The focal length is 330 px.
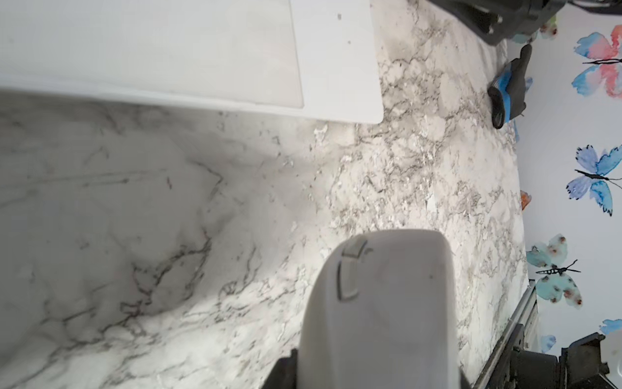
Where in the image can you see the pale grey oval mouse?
(378, 336)

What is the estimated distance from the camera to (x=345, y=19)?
0.731 feet

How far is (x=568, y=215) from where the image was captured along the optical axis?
645 mm

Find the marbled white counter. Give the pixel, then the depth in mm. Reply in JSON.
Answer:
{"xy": [90, 243], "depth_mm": 126}

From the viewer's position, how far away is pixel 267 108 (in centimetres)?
17.0

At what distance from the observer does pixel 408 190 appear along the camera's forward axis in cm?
29.1

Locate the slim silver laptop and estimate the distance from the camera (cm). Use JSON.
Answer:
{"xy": [116, 13], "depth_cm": 12.9}

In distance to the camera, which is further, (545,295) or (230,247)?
(545,295)

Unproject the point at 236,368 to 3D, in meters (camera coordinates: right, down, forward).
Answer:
(-0.032, 0.074, 0.160)

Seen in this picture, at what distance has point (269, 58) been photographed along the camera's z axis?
0.176m

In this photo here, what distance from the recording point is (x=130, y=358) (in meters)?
0.132

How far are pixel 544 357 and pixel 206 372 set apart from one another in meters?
0.498

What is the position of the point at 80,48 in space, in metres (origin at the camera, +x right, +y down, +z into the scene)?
(-0.074, -0.045, 0.122)

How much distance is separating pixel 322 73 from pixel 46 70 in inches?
5.03

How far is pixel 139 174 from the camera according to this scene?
13.7 cm

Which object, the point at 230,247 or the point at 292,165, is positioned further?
the point at 292,165

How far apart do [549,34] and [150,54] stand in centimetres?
82.5

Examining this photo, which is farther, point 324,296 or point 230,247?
point 230,247

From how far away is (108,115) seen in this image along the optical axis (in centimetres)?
13.1

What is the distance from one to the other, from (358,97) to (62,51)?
15.6 cm
